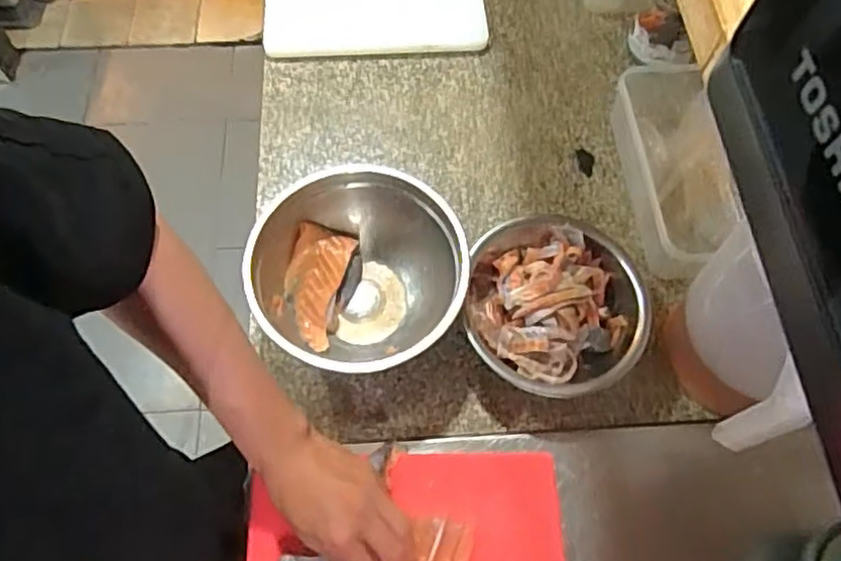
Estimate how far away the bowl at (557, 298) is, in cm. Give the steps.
Edge pixels: (463, 313), (651, 313)
True size ≈ 19.1 cm
Apparent size = 651 - 463 = 188 px
Focal length ≈ 670 px
Distance = focal length * true size / apparent size = 670 * 19.1 / 188 = 68.1 cm
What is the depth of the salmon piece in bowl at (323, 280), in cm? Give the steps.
Edge pixels: (345, 234), (305, 345)
True size ≈ 12.4 cm
Apparent size = sqrt((345 - 305)^2 + (345 - 234)^2) = 118 px
Distance = focal length * true size / apparent size = 670 * 12.4 / 118 = 70.4 cm
